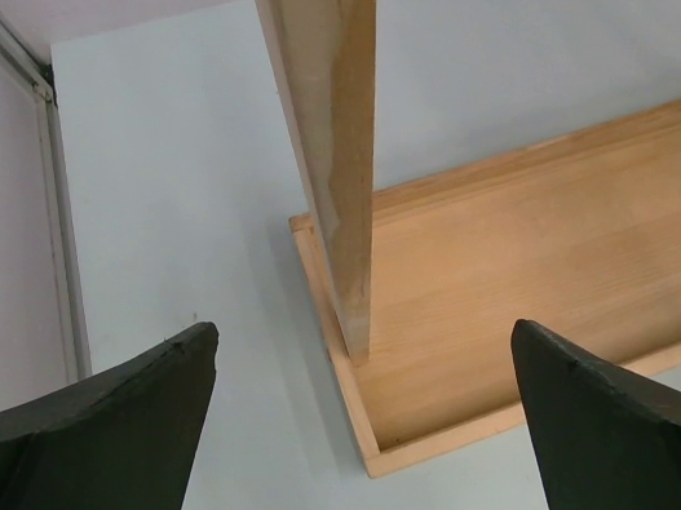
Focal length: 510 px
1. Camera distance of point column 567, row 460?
around 10.4 cm
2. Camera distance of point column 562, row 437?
around 10.8 cm
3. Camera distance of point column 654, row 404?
around 8.1 cm
